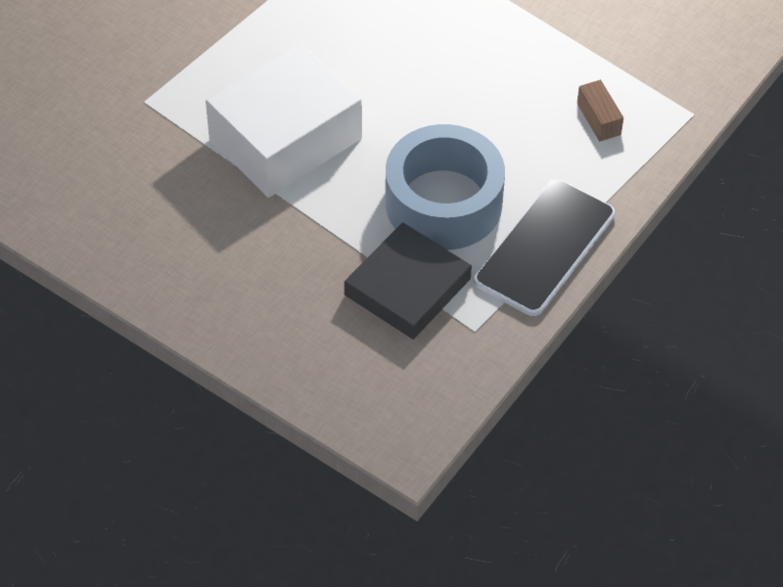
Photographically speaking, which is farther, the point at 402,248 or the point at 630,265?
the point at 630,265

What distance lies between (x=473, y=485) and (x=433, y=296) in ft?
3.251

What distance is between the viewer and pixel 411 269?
184.6 cm

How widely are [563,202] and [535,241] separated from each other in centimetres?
5.2

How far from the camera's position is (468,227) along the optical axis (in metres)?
1.866

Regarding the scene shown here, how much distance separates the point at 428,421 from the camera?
1.782m

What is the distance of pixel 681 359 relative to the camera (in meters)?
2.905

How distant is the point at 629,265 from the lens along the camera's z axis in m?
2.998

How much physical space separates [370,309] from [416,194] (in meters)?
0.112

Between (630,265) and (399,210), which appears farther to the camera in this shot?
(630,265)

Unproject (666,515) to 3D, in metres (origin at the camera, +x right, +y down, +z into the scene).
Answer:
(0.361, 0.291, 2.762)

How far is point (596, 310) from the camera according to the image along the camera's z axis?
9.683ft

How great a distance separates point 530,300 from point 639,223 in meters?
0.139

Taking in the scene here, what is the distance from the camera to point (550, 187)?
1919 mm

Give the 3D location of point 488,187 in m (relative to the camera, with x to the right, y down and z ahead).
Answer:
(0.087, -0.094, 1.867)

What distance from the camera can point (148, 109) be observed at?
198.1 centimetres

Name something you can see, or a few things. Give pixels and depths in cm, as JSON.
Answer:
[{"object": "phone", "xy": [544, 247], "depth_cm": 187.9}, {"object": "block", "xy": [600, 110], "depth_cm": 195.1}]

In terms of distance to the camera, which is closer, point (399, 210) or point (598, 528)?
point (399, 210)
